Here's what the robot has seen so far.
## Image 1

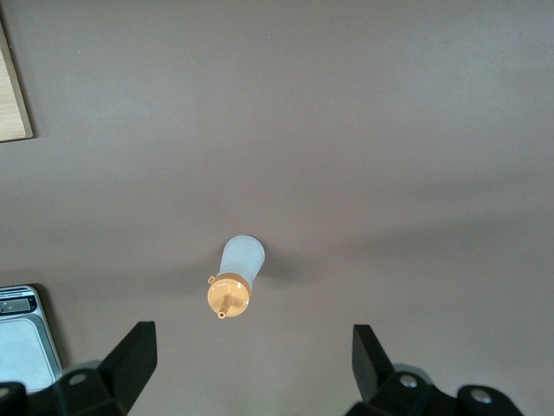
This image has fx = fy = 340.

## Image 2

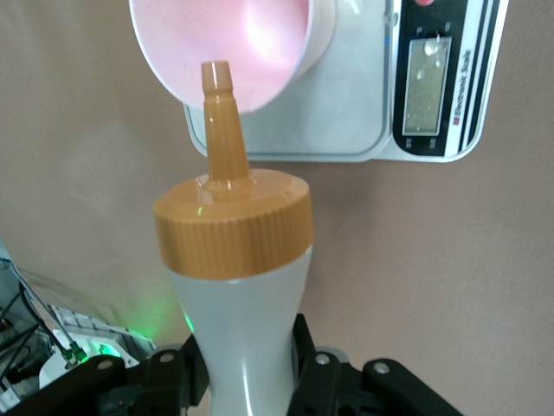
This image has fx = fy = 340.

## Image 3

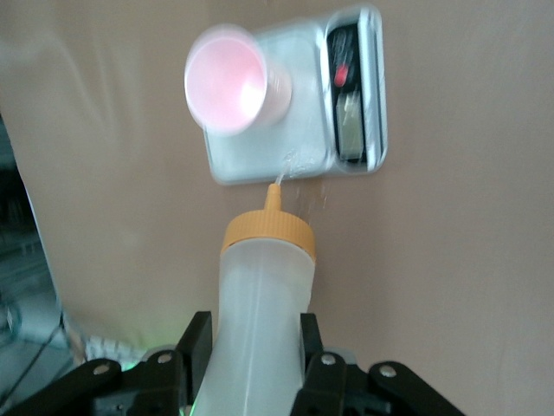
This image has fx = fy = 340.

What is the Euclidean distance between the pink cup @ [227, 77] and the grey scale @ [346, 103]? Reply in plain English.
I'd say 4.7 inches.
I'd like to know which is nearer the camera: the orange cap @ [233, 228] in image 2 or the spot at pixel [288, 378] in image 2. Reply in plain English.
The orange cap @ [233, 228] in image 2, it seems.
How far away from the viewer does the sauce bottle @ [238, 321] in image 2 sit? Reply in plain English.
Close to 4.4 inches.
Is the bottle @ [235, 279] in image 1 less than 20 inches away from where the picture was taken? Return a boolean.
True
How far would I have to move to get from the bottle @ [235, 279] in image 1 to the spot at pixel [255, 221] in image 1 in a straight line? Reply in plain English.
approx 6.2 inches
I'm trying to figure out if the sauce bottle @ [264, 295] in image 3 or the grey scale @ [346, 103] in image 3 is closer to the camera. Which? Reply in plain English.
The sauce bottle is in front.
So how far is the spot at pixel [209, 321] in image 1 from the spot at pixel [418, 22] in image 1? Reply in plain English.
I get 23.2 inches.
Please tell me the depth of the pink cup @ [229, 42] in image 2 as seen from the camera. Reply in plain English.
Looks like 7.6 inches.
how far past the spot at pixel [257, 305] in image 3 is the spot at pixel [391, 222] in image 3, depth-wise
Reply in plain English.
Roughly 8.1 inches farther from the camera.
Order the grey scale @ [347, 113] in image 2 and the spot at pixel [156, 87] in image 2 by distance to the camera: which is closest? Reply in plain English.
The grey scale @ [347, 113] in image 2, it seems.
